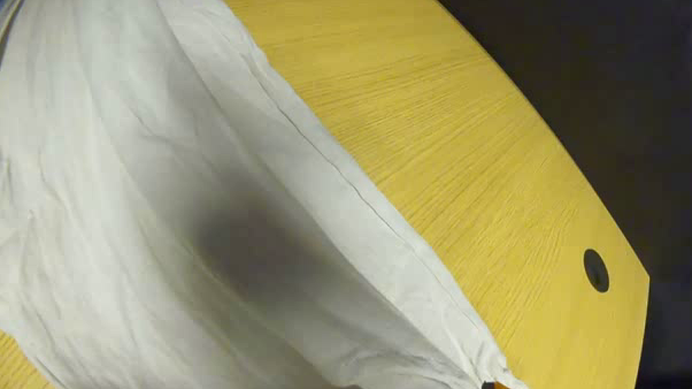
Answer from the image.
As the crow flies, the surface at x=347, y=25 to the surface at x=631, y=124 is 12.9 inches.
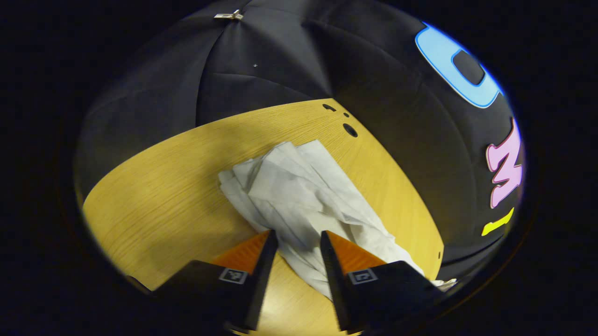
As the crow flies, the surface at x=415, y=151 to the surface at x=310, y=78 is 17.6 inches.
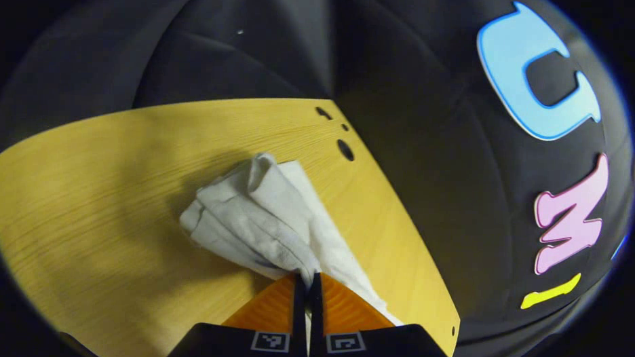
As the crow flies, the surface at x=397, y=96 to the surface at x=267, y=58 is 12.2 inches.
